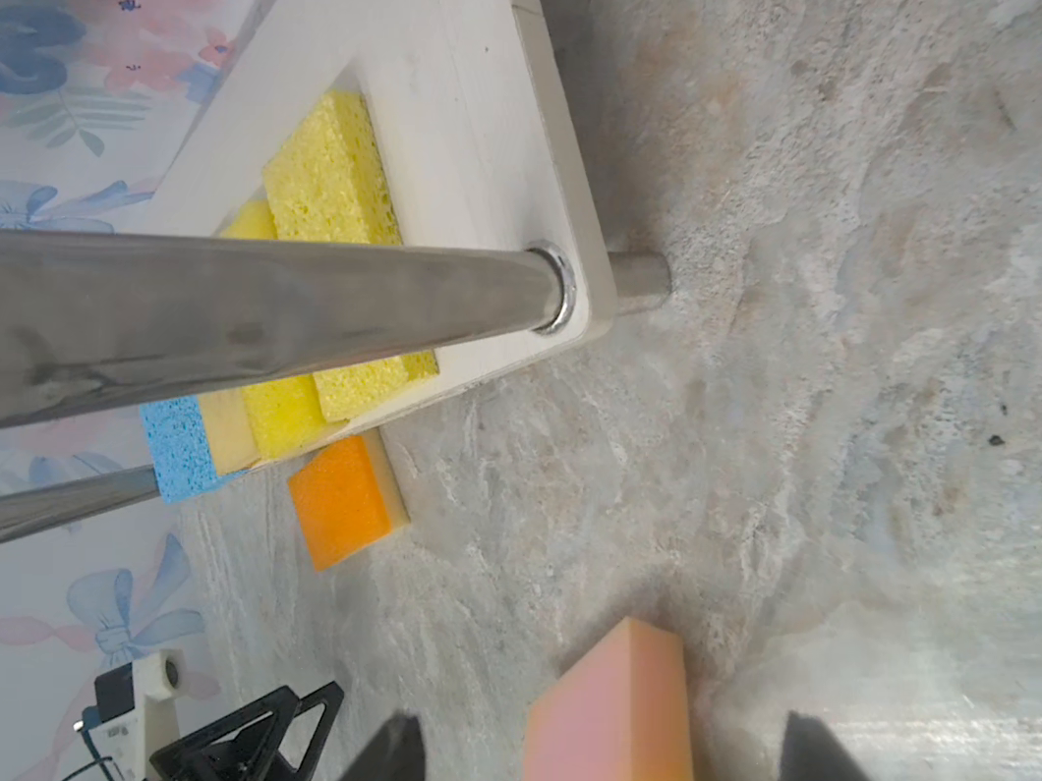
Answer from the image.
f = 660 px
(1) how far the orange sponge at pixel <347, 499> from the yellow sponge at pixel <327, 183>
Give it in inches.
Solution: 9.2 in
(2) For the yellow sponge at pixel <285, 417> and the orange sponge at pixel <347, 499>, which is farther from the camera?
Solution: the orange sponge
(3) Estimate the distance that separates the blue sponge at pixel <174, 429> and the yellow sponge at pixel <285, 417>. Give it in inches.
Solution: 7.6 in
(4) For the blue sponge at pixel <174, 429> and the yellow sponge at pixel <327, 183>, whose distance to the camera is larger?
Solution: the blue sponge
